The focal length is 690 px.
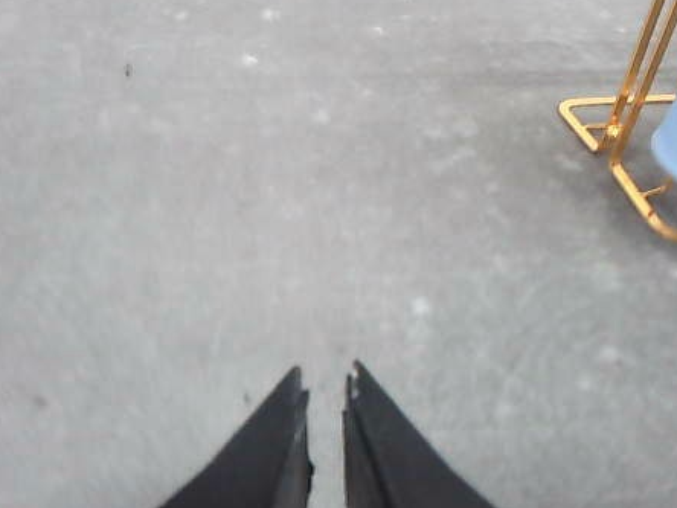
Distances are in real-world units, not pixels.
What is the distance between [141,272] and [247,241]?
0.050 metres

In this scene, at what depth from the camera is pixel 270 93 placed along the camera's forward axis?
0.423 m

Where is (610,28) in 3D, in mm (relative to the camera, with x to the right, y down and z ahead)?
(205, -170, 521)

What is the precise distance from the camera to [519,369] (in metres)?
0.276

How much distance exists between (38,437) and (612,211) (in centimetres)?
28.0

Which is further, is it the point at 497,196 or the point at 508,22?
the point at 508,22

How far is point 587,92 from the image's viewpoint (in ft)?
1.463

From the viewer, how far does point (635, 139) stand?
0.406 metres

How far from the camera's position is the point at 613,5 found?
55.4cm

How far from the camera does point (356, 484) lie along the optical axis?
3.75 inches

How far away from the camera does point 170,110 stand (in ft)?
1.315

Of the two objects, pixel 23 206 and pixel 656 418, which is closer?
pixel 656 418

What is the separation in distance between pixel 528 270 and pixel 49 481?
0.695 ft

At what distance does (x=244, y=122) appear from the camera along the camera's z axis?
39.6 centimetres

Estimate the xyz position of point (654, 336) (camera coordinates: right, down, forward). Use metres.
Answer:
(0.131, 0.034, 0.293)

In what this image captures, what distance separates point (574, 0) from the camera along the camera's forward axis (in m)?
0.556

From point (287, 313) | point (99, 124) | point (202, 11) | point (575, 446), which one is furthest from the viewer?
point (202, 11)

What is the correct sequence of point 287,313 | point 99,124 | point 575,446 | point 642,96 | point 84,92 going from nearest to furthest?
point 575,446 → point 287,313 → point 642,96 → point 99,124 → point 84,92

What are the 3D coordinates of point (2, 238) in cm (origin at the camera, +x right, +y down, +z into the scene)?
(-15.2, -0.7, 31.2)

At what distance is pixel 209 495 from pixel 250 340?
0.207 metres

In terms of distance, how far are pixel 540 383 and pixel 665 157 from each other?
0.123 meters

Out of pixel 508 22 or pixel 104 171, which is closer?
pixel 104 171

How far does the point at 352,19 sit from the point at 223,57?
0.113 metres
